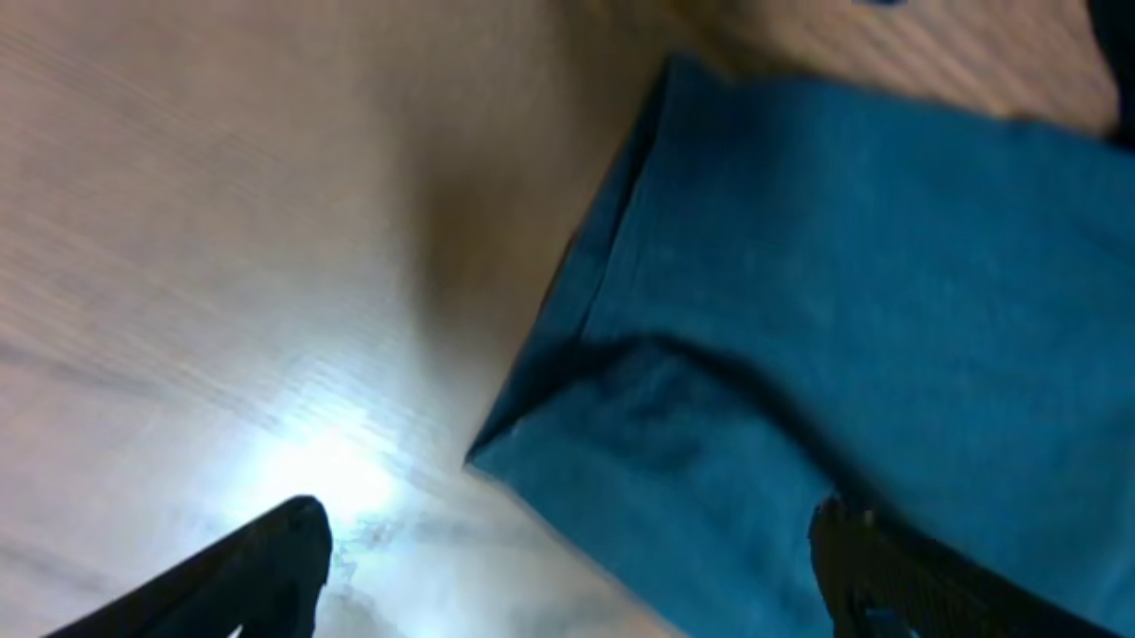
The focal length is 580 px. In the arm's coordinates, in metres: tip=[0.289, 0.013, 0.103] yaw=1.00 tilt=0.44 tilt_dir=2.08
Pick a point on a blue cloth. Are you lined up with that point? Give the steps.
Blue cloth: pixel (837, 319)
Going straight down, the gripper lands at: (498, 389)
Error right in the picture ≈ 0.137 m
Error up in the picture ≈ 0.025 m
Picture right, in the arm's axes = (cos(yaw), sin(yaw)) = (cos(1.00), sin(1.00)) = (0.540, 0.841)
Picture up, in the arm's axes = (-sin(yaw), cos(yaw)) = (-0.841, 0.540)
Move = error right * picture right + error up * picture up = 0.137 * (0.540, 0.841) + 0.025 * (-0.841, 0.540) = (0.053, 0.129) m
Goal = tip + move = (0.289, 0.013) + (0.053, 0.129) = (0.342, 0.142) m
Length of the move = sqrt(0.053^2 + 0.129^2) = 0.139 m
Lined up (within 0.02 m)? 0.139 >= 0.02, so no
